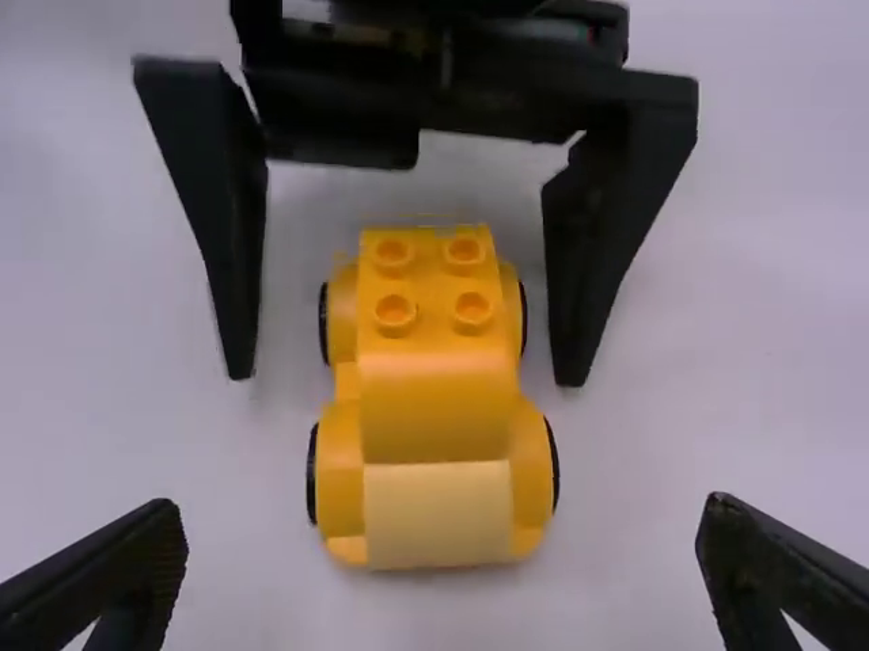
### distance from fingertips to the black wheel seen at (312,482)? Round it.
4 cm

